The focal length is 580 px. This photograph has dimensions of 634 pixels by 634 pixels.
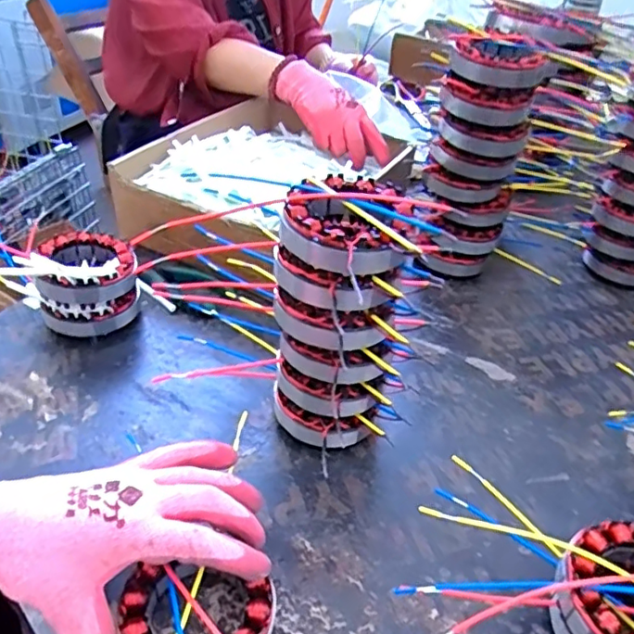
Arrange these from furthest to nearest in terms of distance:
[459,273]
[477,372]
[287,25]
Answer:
[287,25]
[459,273]
[477,372]

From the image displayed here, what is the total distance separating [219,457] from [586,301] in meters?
0.477

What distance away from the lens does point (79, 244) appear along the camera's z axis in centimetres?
54.1

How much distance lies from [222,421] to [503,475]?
0.762ft

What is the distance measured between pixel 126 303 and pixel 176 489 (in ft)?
0.798

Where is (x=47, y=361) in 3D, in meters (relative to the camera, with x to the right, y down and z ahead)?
(-0.236, 0.039, 0.506)

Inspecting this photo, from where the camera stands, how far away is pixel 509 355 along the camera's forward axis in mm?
575

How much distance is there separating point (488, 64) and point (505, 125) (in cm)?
6.1

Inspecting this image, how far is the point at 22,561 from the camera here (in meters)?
0.292

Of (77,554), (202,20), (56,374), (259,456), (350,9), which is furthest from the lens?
(350,9)

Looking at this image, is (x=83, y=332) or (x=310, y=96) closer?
(x=83, y=332)

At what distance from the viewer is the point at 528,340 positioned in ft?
1.956

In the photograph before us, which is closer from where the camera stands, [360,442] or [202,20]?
[360,442]

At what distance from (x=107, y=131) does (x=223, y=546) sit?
1.022 metres

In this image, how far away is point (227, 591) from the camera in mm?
365

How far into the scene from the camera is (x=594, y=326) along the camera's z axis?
62.1cm

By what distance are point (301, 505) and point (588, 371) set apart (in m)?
0.326

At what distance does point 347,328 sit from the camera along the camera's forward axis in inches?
14.92

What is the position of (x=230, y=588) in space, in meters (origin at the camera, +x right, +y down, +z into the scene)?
(-0.055, 0.171, 0.365)

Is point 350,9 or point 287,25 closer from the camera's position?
point 287,25

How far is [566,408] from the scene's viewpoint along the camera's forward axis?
0.522m

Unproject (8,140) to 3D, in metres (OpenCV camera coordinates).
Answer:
(-0.756, -0.433, 1.416)

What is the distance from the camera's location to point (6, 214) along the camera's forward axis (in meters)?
1.260
